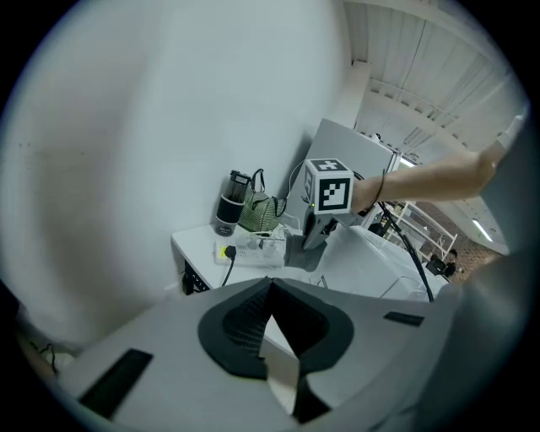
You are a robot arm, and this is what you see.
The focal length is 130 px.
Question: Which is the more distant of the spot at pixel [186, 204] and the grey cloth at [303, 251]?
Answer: The spot at pixel [186, 204]

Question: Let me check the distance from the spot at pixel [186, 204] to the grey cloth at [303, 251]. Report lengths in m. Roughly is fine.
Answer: Roughly 0.45 meters

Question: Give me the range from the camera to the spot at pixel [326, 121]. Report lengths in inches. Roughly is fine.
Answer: Roughly 30 inches

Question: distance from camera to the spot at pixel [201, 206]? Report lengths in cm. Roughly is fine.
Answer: Roughly 51 centimeters

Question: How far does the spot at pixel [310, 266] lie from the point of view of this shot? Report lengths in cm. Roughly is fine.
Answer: Roughly 30 centimeters

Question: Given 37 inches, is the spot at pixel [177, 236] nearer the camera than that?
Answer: Yes

